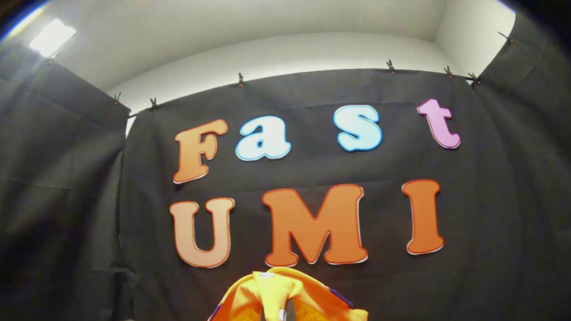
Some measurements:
Find the distance between the surface at (396, 156) and the camera. Answer in cm. roughly 85.8cm
How far away does the surface at (249, 77) sit from the point where this was shot in cm? roughly 126.6cm
From where this photo was taken, how far away is the surface at (194, 87) in cm? roughly 159.2cm
am i right that the surface at (416, 139) is further from camera than the surface at (343, 232)
Write 1 for yes and 0 for no. 1
Camera-to-surface at (238, 233) range in cm? roughly 82.6cm
Give the depth of the surface at (463, 141) relative to the camera. Answer in cm. roughly 84.1cm
